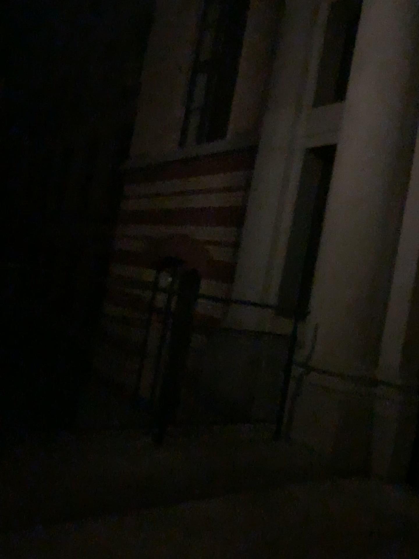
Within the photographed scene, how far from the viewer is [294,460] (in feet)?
10.8

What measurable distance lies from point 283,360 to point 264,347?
0.87ft

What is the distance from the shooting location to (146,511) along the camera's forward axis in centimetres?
244

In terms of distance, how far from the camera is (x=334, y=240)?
3896mm

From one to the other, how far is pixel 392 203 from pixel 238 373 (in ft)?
6.05

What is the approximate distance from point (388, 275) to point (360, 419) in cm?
117

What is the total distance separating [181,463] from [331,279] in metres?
1.91

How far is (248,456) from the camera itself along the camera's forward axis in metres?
3.17

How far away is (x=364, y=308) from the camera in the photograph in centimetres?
373

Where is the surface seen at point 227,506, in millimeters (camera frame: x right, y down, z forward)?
(102, 1308, 2643)

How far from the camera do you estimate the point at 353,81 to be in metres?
3.94

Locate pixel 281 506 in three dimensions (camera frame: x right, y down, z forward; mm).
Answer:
(427, 1367, 2762)

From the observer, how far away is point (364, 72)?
389 cm

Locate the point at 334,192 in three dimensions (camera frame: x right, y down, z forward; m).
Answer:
(1.05, -0.68, 3.94)

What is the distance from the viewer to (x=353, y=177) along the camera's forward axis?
3.82m

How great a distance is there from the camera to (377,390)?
142 inches
